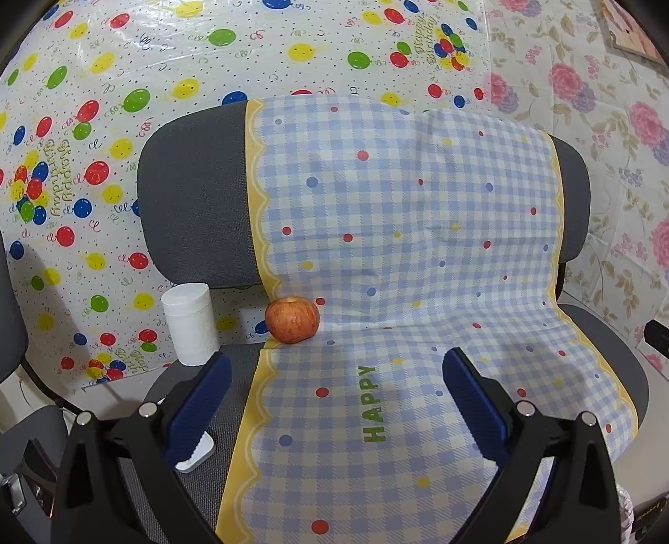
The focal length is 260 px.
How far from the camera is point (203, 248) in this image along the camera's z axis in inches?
13.44

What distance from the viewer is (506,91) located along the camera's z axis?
0.52m

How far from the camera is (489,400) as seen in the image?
0.217 ft

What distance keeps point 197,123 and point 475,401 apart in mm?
425

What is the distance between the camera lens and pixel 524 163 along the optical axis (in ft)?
1.18

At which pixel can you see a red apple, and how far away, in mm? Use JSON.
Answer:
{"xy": [292, 320], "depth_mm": 363}

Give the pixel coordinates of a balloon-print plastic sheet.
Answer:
[102, 121]

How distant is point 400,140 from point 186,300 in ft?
1.19

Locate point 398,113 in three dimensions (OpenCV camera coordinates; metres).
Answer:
(0.091, -0.227, 0.320)

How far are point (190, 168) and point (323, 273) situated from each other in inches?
9.82

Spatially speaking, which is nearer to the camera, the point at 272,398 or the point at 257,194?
the point at 272,398

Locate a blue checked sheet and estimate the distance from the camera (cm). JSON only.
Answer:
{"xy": [402, 249], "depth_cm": 37.8}

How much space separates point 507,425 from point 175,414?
10.0 cm

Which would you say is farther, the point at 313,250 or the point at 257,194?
the point at 313,250

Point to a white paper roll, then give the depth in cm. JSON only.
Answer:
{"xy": [191, 322], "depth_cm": 30.8}

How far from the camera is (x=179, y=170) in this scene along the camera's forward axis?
12.12 inches

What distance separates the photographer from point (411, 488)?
0.18 metres

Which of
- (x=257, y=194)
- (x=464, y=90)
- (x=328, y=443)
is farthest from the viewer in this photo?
(x=464, y=90)

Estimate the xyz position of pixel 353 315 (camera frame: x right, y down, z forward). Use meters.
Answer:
(0.031, 0.070, 0.427)

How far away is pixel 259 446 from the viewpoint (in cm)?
23.0

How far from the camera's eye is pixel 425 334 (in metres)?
0.39

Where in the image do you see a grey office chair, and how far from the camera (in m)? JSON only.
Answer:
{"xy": [192, 198], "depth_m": 0.320}
